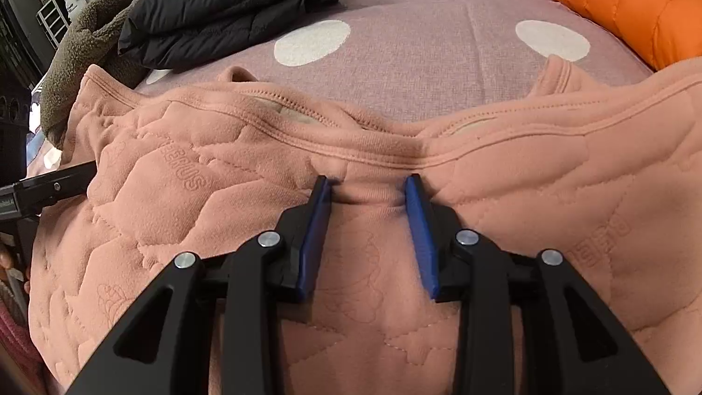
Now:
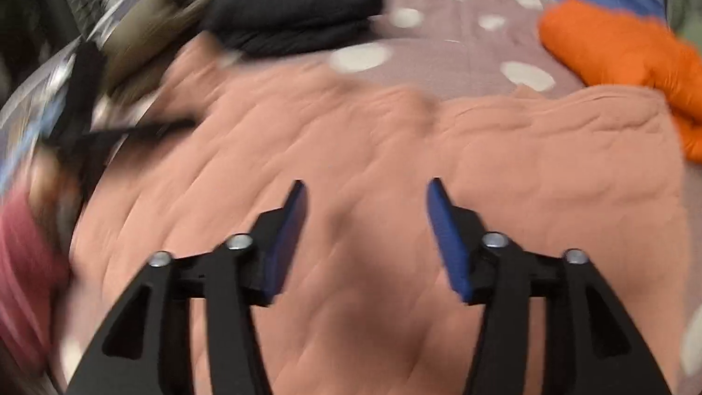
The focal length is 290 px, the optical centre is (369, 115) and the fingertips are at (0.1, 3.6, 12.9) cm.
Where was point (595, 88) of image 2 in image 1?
[675, 69]
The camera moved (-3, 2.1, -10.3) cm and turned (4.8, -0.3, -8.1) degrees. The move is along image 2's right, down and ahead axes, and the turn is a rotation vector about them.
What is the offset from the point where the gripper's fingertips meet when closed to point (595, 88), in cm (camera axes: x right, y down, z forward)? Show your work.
In image 1: (675, 69)
Lens distortion: too large to triangulate
Estimated depth ≈ 18.9 cm
Right of the camera ≈ 19.2 cm
Down from the camera ≈ -2.3 cm
Offset = (right, down, depth) - fingertips = (19.2, -2.3, 18.9) - (0.1, 3.6, 12.9) = (19.1, -5.9, 6.0) cm
Between the fingers? no
